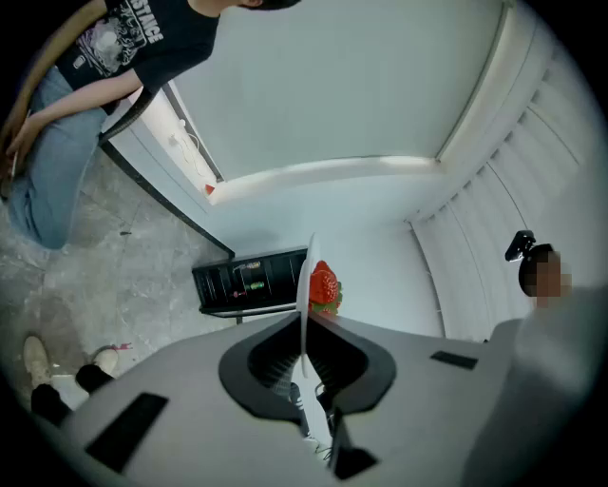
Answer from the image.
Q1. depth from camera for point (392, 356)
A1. about 47 millimeters

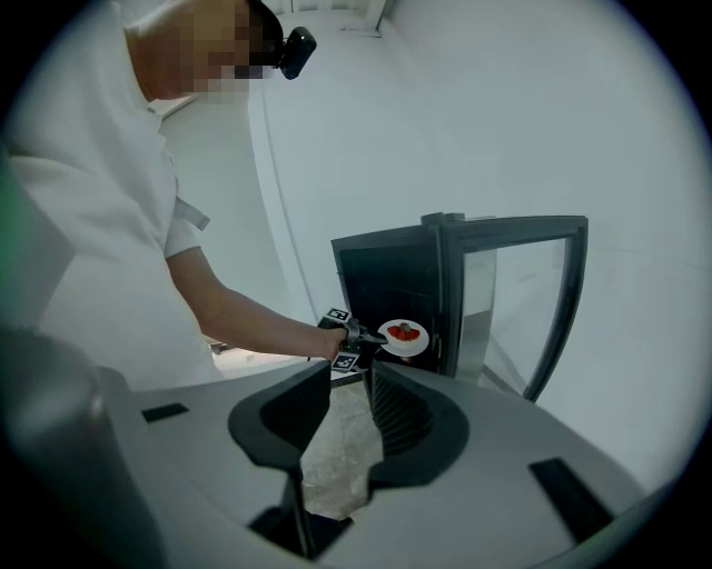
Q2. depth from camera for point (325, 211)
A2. about 815 millimeters

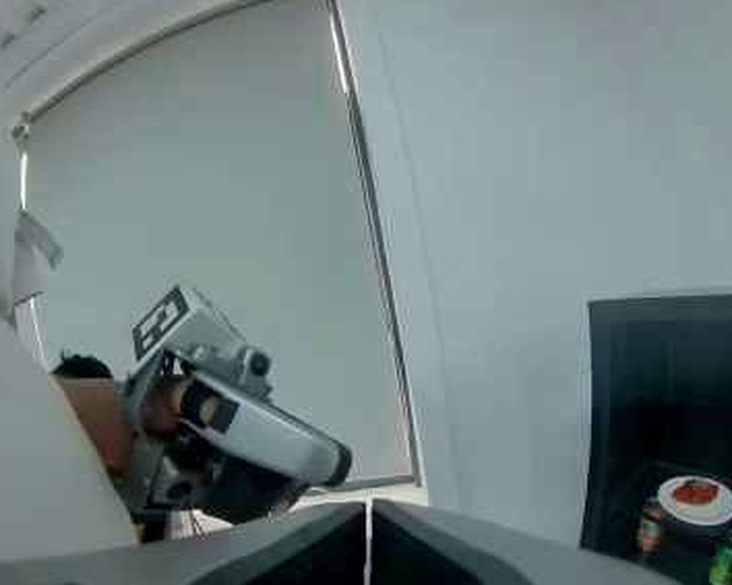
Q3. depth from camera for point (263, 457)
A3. about 148 millimeters

